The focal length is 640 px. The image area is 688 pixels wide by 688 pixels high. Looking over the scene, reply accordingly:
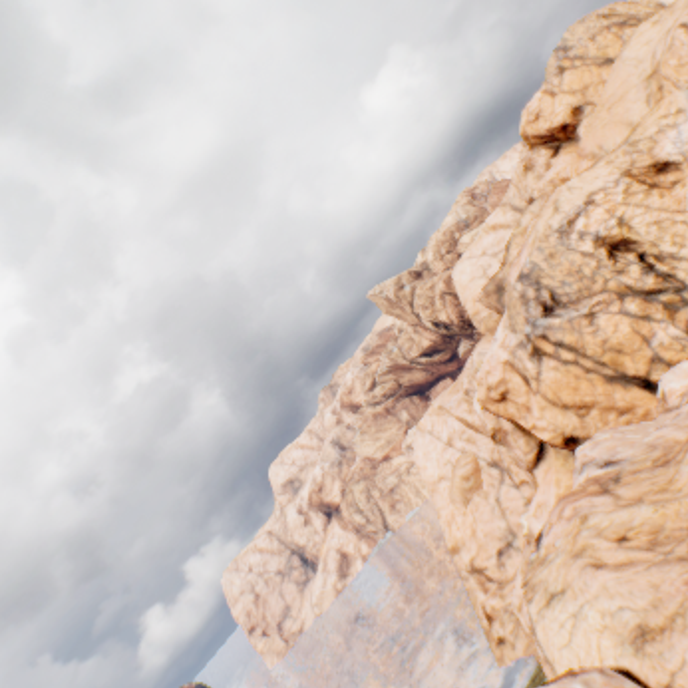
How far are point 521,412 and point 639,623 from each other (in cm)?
3144

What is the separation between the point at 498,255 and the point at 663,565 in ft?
183

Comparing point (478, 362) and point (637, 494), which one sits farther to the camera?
point (478, 362)

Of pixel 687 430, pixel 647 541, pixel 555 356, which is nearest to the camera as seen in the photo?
pixel 647 541

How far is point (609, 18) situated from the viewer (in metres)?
63.7

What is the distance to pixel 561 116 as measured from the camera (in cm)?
6390

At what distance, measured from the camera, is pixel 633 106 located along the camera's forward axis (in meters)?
51.3

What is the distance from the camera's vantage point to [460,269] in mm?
80109

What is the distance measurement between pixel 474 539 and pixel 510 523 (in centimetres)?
551

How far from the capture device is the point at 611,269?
147 ft

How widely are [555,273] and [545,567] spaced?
25176 millimetres

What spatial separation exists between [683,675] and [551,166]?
52.8 m

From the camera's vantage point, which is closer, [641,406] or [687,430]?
[687,430]

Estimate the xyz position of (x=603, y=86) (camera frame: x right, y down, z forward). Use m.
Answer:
(24.40, -24.96, 62.17)

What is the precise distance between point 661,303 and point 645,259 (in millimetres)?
2998

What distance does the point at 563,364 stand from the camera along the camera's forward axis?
48660 mm

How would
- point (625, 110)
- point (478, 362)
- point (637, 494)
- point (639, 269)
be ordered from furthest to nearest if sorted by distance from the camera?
point (478, 362), point (625, 110), point (639, 269), point (637, 494)

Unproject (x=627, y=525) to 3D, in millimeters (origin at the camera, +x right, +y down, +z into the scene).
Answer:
(10276, 6457, 26600)

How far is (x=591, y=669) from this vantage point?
887 inches

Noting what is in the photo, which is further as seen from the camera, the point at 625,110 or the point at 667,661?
the point at 625,110

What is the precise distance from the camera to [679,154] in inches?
1800

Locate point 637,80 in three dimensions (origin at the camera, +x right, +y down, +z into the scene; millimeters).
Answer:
(22276, -20638, 50528)

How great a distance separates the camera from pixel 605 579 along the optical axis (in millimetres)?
24748
